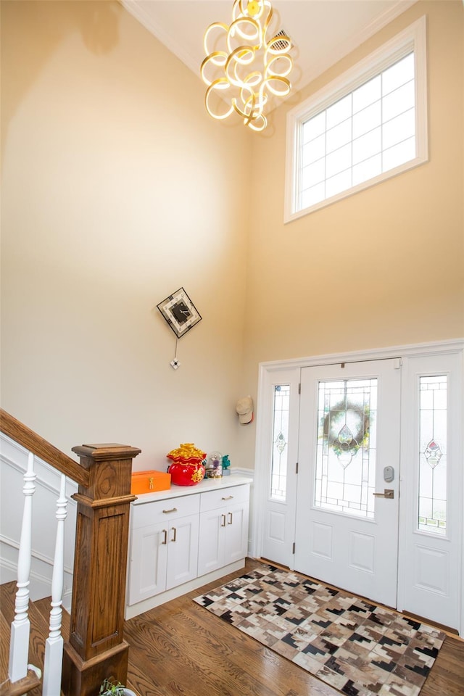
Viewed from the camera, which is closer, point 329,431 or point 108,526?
point 108,526

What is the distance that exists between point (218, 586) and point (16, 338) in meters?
2.62

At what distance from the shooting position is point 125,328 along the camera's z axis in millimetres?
3441

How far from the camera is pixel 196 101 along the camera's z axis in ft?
14.1

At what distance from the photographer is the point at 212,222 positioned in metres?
4.35

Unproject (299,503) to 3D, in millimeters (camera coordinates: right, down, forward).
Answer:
(663, 1521, 3754)

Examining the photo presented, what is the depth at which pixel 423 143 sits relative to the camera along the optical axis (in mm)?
3289

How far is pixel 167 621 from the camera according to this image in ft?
8.96

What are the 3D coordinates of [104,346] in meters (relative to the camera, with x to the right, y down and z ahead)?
(-1.09, -0.01, 3.29)

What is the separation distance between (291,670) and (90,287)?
3017 mm

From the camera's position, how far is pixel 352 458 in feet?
11.3

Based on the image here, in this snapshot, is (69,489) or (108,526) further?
(69,489)

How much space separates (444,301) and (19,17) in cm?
396

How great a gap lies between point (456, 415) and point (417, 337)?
667 mm

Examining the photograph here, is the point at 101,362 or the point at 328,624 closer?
the point at 328,624

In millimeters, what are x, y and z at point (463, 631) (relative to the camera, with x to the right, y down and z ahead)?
(1597, 1957, 2646)

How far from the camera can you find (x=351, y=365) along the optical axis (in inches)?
140

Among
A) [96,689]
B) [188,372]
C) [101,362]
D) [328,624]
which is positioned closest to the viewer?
[96,689]

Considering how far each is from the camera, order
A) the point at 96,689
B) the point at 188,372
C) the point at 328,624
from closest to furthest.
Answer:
the point at 96,689, the point at 328,624, the point at 188,372

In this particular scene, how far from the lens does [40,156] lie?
298cm

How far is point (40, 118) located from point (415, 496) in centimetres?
417

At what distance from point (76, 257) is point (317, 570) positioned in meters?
3.48

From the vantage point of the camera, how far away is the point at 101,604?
151cm
